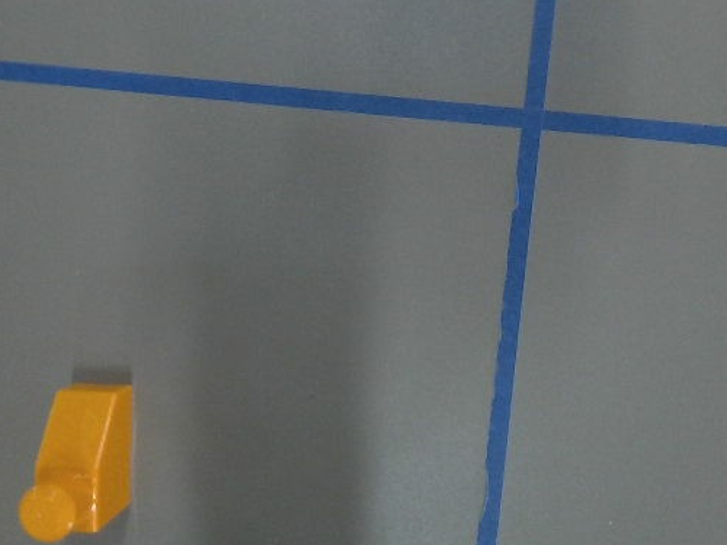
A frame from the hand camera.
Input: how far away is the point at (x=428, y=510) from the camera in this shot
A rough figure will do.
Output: 354 millimetres
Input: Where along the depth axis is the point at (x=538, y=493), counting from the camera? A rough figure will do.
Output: 349 millimetres
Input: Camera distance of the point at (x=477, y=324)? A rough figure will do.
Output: 347 millimetres
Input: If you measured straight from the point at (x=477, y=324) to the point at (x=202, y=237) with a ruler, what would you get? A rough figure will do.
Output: 150 millimetres
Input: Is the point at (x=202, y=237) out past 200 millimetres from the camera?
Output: yes
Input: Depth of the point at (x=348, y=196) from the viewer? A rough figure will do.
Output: 348 millimetres
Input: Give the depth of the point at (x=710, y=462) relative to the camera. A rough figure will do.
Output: 342 millimetres
